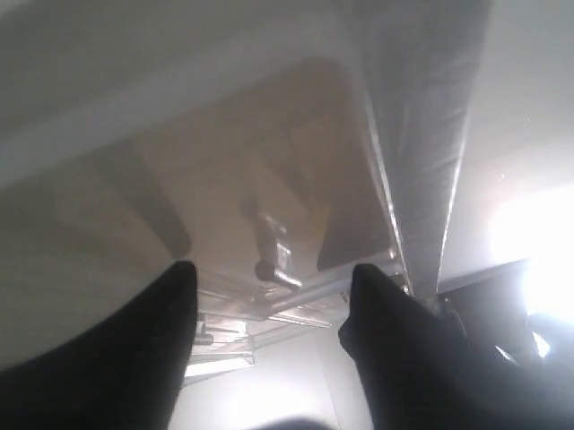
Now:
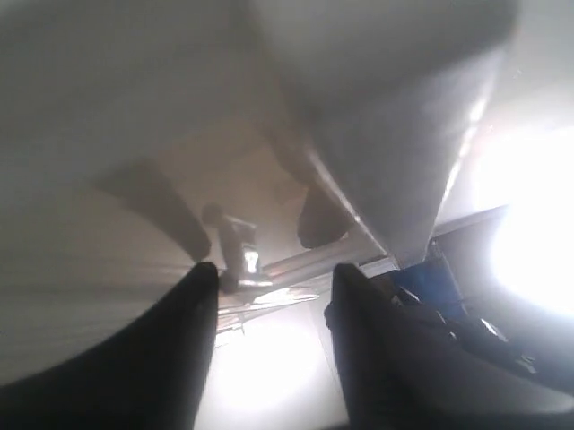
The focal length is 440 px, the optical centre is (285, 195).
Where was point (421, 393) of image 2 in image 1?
on the gripper
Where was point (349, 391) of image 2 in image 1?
on the gripper
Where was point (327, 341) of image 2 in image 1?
[336, 390]
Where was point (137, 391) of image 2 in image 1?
on the gripper
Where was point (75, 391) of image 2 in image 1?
on the gripper
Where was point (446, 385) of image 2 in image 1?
on the gripper
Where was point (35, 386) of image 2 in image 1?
on the gripper
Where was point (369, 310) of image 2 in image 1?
on the gripper
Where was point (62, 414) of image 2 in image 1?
on the gripper
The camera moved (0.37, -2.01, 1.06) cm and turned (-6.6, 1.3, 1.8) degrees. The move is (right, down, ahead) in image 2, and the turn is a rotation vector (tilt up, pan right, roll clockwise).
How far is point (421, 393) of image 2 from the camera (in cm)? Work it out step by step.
In image 1: it moves with the camera, so can't triangulate
Depth ≈ 5.9 cm
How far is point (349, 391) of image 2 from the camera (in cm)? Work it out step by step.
In image 1: it moves with the camera, so can't triangulate
Depth ≈ 10.2 cm
